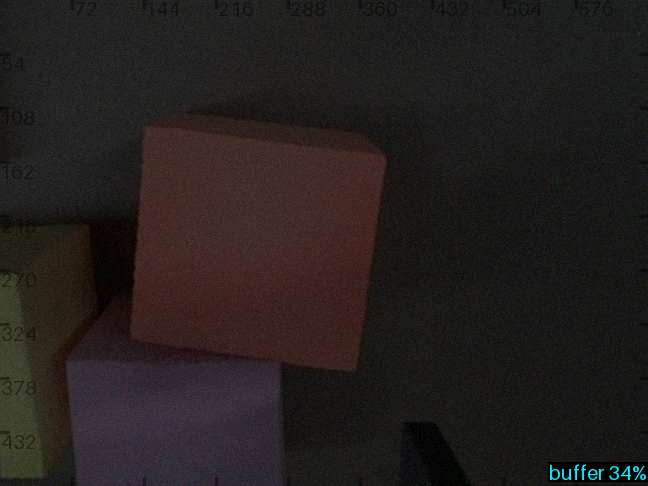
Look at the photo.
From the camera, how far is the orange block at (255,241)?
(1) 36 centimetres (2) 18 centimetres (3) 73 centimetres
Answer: (2)
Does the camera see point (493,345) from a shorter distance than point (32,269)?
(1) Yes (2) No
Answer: (2)
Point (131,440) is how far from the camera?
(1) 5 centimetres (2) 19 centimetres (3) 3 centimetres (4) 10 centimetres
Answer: (2)
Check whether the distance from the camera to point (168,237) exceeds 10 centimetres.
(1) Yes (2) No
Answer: (1)
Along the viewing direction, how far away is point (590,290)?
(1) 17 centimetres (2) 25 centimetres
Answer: (2)
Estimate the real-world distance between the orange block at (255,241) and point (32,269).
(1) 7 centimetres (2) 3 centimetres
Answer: (1)
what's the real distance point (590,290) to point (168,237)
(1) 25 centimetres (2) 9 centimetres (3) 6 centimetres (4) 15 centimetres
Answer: (4)
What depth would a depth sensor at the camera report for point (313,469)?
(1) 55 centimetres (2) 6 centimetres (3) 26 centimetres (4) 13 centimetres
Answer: (3)
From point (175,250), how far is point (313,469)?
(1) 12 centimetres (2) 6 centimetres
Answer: (1)
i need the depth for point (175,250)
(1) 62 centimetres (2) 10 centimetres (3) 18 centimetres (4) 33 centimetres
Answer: (3)
